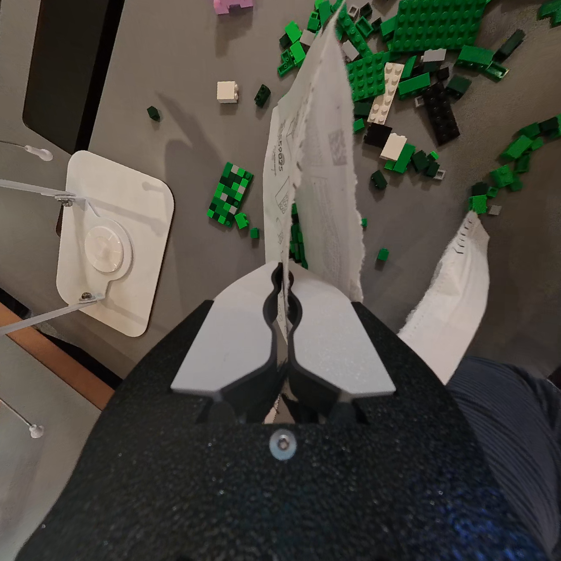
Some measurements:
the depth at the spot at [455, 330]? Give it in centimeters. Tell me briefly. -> Approximately 12.7 cm.
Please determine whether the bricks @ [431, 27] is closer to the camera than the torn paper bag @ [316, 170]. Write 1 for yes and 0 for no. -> 0
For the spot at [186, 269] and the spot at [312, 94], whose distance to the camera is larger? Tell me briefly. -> The spot at [186, 269].
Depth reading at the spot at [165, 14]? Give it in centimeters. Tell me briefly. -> 25.2 cm, roughly.
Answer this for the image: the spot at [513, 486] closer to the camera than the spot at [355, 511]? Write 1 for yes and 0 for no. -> 0
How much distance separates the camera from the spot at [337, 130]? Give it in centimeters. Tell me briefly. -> Roughly 8.5 cm.
